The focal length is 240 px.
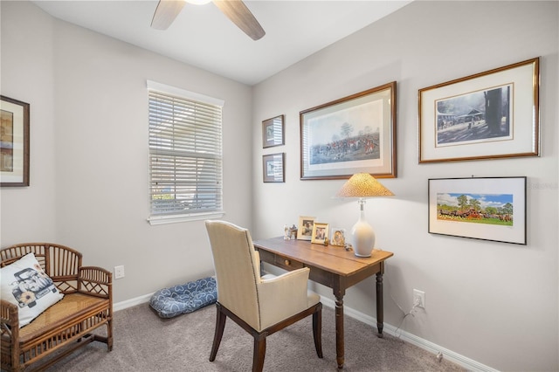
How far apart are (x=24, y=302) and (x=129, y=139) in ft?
4.92

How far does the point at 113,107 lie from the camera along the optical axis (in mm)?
2283

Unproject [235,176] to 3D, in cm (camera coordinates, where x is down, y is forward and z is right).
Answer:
(-12, 321, -59)

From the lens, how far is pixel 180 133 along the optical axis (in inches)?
107

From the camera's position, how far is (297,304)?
1521 millimetres

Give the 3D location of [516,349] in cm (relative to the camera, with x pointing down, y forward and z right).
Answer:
(97, 143, 141)

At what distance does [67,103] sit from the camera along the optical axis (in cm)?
205

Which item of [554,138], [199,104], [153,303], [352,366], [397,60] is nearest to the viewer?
[554,138]

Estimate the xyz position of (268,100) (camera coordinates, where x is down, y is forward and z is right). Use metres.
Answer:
(-1.10, 3.10, -0.14)

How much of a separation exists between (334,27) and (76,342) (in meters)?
3.25

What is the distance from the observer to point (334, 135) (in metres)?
2.34

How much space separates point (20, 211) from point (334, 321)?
102 inches

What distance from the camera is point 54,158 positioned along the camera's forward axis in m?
1.99

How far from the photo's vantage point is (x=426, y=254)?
1.78 meters

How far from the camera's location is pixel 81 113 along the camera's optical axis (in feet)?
6.96

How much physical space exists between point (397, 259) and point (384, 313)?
0.47 metres

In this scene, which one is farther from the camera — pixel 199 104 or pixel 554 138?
pixel 199 104

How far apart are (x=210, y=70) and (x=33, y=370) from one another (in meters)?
2.97

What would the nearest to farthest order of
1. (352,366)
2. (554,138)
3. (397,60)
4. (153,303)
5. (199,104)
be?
(554,138), (352,366), (397,60), (153,303), (199,104)

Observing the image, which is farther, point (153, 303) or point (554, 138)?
point (153, 303)

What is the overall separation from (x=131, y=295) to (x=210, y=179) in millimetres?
1446

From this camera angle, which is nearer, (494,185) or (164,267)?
(494,185)

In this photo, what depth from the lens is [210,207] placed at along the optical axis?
2.99 meters
